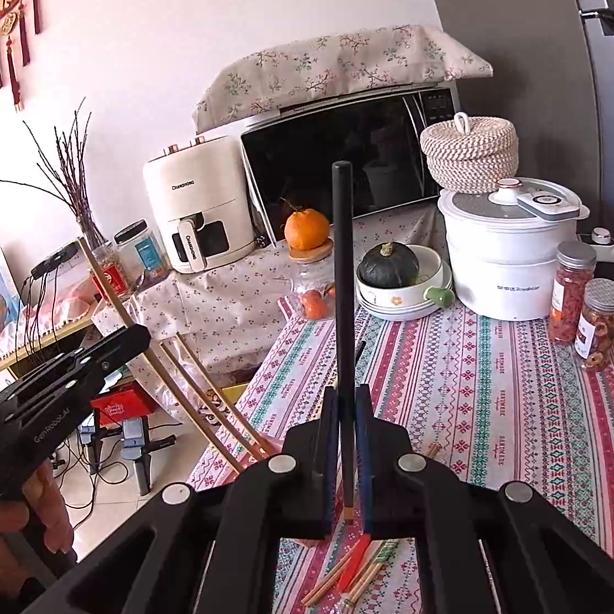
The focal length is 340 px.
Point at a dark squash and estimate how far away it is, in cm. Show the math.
Location: (391, 264)
Edges: (388, 242), (388, 288)
Span in the image = 288 - 242 = 46 px
Real span ≈ 7.6 cm
Distance = focal length × real span / span in the image = 340 × 7.6 / 46 = 56.2 cm
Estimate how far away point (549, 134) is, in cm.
55.1
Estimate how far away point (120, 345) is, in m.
0.170
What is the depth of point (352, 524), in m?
0.303
